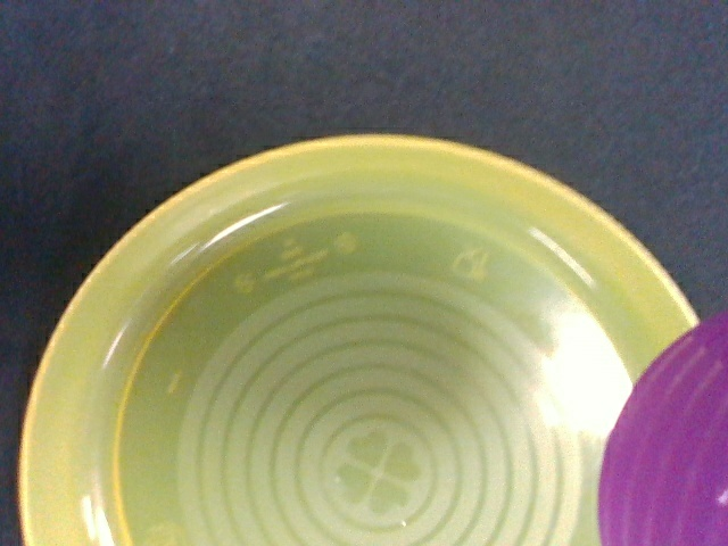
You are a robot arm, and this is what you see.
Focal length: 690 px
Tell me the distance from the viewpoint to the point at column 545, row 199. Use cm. 18.5
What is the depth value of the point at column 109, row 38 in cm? 20.0
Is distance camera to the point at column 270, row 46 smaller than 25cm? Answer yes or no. Yes.
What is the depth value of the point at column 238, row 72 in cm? 19.9
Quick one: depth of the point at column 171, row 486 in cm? 19.8
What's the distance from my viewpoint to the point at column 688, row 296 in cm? 19.7
